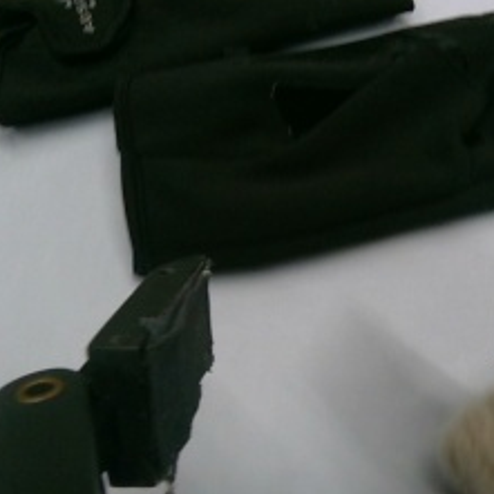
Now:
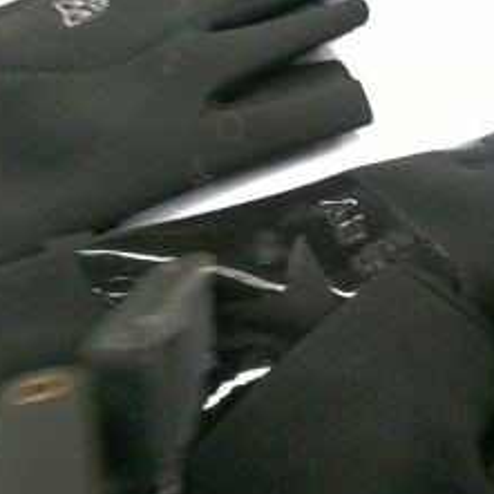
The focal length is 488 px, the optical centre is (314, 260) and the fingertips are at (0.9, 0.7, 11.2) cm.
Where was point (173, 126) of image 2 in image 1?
out of view
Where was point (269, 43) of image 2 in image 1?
out of view
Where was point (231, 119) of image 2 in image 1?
out of view
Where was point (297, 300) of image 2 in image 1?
[372, 69]
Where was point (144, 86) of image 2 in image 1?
out of view
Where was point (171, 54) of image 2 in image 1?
out of view
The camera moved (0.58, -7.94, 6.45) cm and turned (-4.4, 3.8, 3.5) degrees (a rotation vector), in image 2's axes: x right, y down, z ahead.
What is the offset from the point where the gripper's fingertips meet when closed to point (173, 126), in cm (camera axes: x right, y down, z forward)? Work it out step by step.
Match in image 1: out of view, so can't triangulate
Estimated depth ≈ 10.5 cm
Right of the camera = (x - centre x) · depth / focal length = (173 - 314) · 10.5 / 488 = -3.0 cm
Down from the camera = (y - centre y) · depth / focal length = (126 - 260) · 10.5 / 488 = -2.9 cm
From the fingertips = (right, down, depth) - fingertips = (-3.0, -2.9, 10.5) - (0.9, 0.7, 11.2) = (-3.9, -3.6, -0.7) cm
Between the fingers? no
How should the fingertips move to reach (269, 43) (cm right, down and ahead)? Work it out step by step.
Match in image 1: out of view, so can't triangulate
Estimated depth ≈ 12.1 cm
Right of the camera = (x - centre x) · depth / focal length = (269 - 314) · 12.1 / 488 = -1.1 cm
Down from the camera = (y - centre y) · depth / focal length = (43 - 260) · 12.1 / 488 = -5.4 cm
From the fingertips = (right, down, depth) - fingertips = (-1.1, -5.4, 12.1) - (0.9, 0.7, 11.2) = (-2.0, -6.1, 0.9) cm
Between the fingers? no
